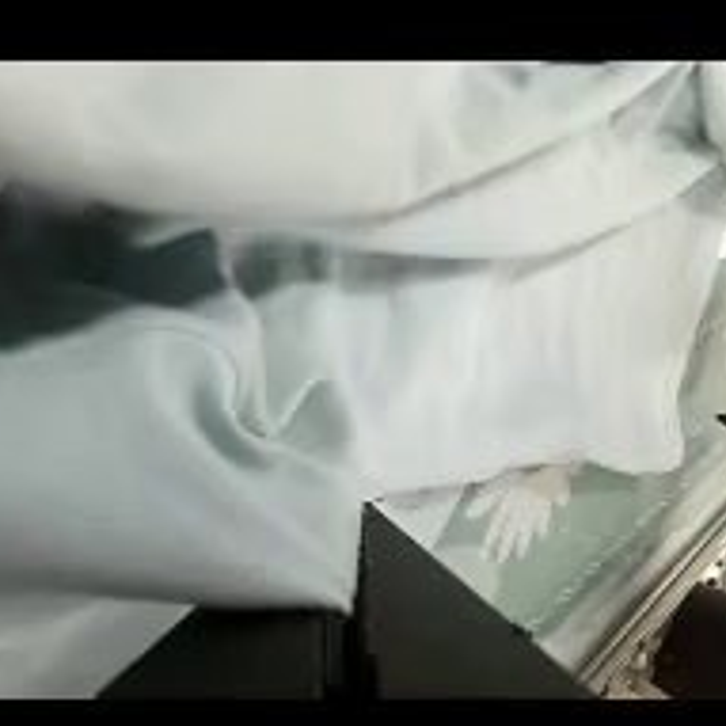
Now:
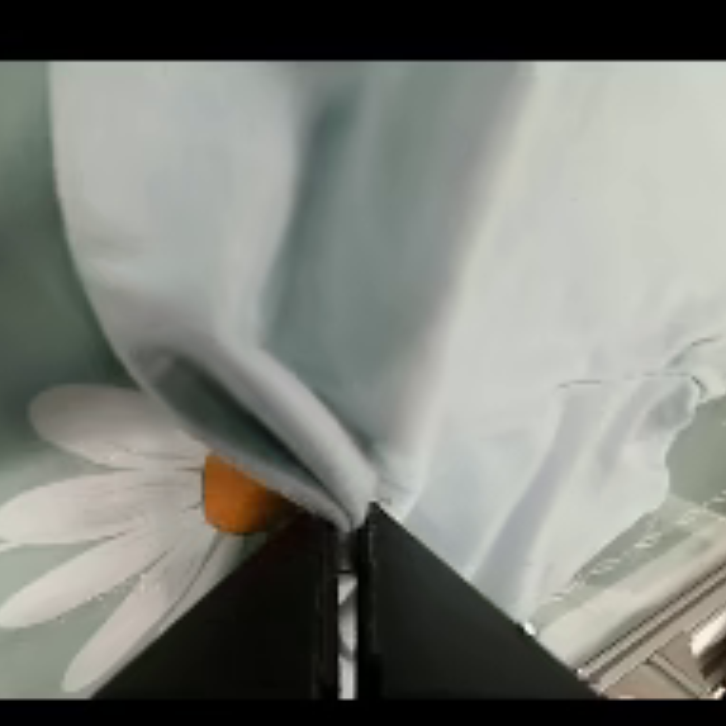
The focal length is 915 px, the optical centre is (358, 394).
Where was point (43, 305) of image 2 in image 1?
out of view
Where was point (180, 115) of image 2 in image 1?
out of view
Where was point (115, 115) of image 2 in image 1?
out of view
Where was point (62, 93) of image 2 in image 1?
out of view
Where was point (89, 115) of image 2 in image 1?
out of view
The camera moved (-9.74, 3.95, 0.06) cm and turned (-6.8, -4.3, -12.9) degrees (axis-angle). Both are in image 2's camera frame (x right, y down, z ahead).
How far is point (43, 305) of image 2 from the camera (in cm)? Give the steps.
In image 1: out of view, so can't triangulate
Estimated depth: about 13.5 cm
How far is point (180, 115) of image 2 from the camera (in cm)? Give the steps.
In image 1: out of view, so can't triangulate
Estimated depth: about 12.9 cm
